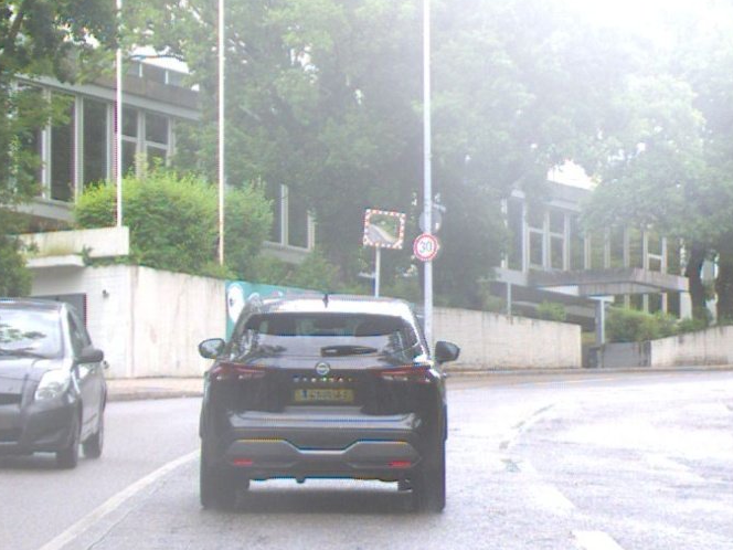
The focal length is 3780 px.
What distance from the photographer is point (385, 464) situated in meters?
27.1

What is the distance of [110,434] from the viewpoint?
112ft

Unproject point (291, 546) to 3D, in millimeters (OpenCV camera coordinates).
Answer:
(-441, 1603, 22475)

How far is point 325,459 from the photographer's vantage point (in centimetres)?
2692

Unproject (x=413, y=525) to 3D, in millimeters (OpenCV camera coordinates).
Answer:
(312, 1635, 24861)

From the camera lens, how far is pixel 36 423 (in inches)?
1342

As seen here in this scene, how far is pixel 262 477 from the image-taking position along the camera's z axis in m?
27.3

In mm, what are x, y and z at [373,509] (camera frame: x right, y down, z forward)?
(47, 1650, 26780)

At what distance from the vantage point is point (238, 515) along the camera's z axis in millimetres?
25938

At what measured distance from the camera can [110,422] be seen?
3418cm

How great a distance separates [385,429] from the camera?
26.9m

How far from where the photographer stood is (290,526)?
24766 millimetres
